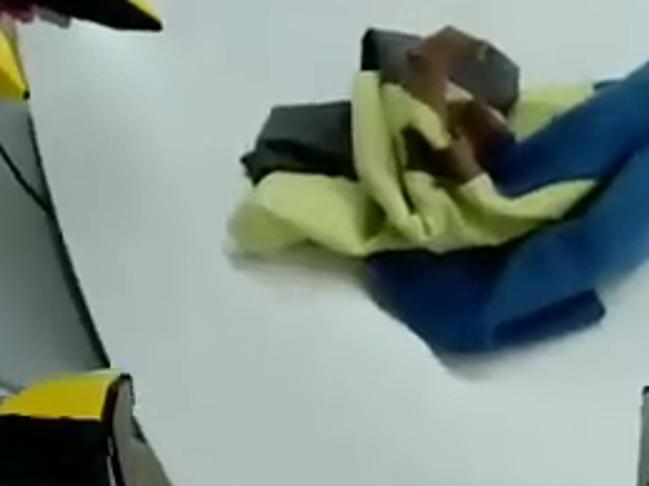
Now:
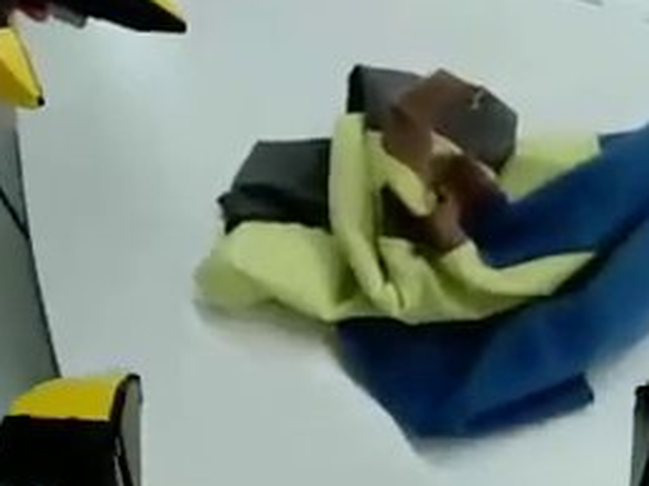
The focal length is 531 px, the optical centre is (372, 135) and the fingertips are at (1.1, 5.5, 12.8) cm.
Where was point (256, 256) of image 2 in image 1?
[286, 202]
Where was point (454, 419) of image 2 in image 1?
[480, 333]
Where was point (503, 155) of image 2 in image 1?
[509, 100]
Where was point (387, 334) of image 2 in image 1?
[414, 262]
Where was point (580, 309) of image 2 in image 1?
[585, 230]
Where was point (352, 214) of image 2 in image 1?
[375, 154]
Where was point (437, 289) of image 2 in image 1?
[458, 217]
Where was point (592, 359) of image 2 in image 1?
[600, 277]
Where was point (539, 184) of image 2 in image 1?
[543, 124]
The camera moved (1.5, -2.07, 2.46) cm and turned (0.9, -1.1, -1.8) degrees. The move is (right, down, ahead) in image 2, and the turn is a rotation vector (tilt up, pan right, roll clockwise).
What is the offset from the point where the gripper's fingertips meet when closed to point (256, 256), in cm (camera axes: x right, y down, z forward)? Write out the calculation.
In image 1: (286, 202)
Lens distortion: too large to triangulate
Estimated depth ≈ 24.7 cm
Right of the camera ≈ -5.5 cm
Down from the camera ≈ 5.8 cm
From the fingertips = (right, down, depth) - fingertips = (-5.5, 5.8, 24.7) - (1.1, 5.5, 12.8) = (-6.6, 0.3, 11.9) cm
Would the fingertips close on that exact spot? no
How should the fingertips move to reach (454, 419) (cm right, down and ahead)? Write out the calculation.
In image 1: (480, 333)
Lens distortion: too large to triangulate
Estimated depth ≈ 17.8 cm
Right of the camera ≈ 3.1 cm
Down from the camera ≈ 10.7 cm
From the fingertips = (right, down, depth) - fingertips = (3.1, 10.7, 17.8) - (1.1, 5.5, 12.8) = (2.0, 5.2, 5.0) cm
Would the fingertips close on that exact spot? no
